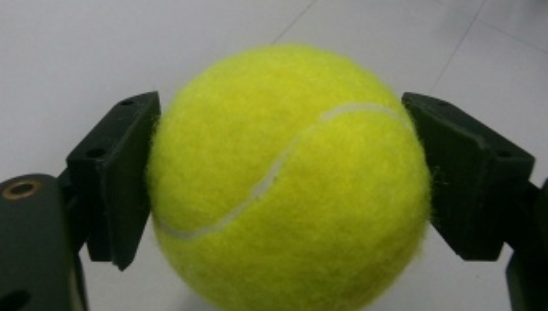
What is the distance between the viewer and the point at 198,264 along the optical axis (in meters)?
0.079

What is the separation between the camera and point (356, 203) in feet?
0.233

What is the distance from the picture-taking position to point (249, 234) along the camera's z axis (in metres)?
0.072

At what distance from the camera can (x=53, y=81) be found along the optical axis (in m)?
0.185

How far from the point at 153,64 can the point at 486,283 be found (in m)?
0.197

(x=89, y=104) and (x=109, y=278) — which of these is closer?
(x=109, y=278)

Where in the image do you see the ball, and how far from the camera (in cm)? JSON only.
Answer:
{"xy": [287, 186], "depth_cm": 7.0}

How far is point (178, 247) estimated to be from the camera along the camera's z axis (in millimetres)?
81

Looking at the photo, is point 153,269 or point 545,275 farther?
point 153,269

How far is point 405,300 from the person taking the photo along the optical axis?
0.154 metres

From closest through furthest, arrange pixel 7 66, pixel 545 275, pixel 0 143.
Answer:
pixel 545 275 → pixel 0 143 → pixel 7 66

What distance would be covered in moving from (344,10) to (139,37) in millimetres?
132

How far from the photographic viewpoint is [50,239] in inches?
2.30

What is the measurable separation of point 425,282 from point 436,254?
0.047 feet

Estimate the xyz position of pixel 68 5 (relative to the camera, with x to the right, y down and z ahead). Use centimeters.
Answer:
(-12.8, -9.3, 21.2)

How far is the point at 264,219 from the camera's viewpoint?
7.1 centimetres

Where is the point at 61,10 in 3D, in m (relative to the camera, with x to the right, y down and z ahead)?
(-0.130, -0.089, 0.210)

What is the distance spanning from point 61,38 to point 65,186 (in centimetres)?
16.4
